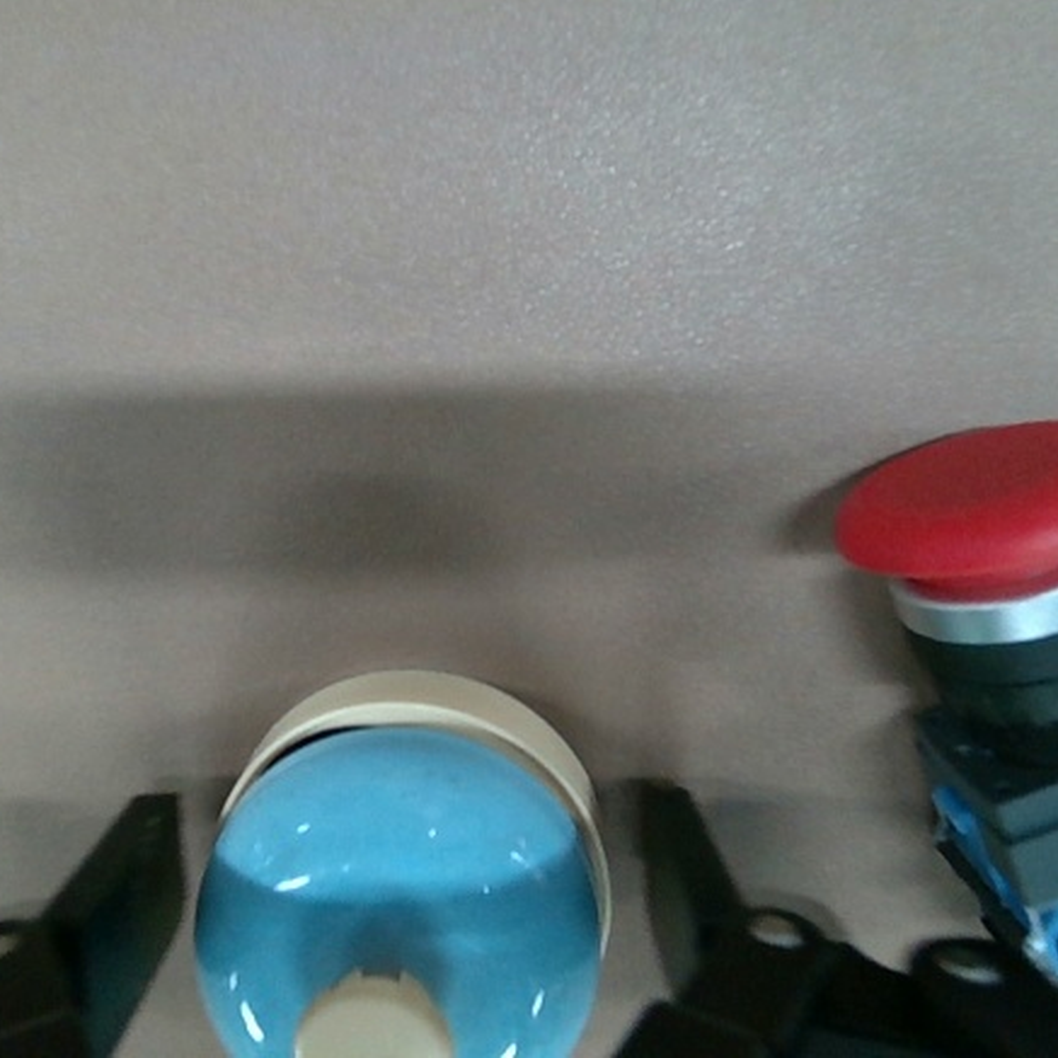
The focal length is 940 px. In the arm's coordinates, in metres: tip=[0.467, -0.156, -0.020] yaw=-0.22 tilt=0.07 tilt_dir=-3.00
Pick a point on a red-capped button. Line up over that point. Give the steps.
Red-capped button: at (986, 512)
Where the gripper would land: (411, 821)
Error right in the picture ≈ 0.075 m
Error up in the picture ≈ 0.062 m
Picture right, in the arm's axes = (cos(yaw), sin(yaw)) = (cos(-0.22), sin(-0.22)) = (0.976, -0.218)
Picture up, in the arm's axes = (-sin(yaw), cos(yaw)) = (0.218, 0.976)
Move = error right × picture right + error up × picture up = 0.075 × (0.976, -0.218) + 0.062 × (0.218, 0.976) = (0.087, 0.044) m
New position = tip + move = (0.467, -0.156) + (0.087, 0.044) = (0.554, -0.112) m
Distance to move = √(0.087² + 0.044²) = 0.097 m
Already lined up (within 0.02 m)? 0.097 ≥ 0.02, so no
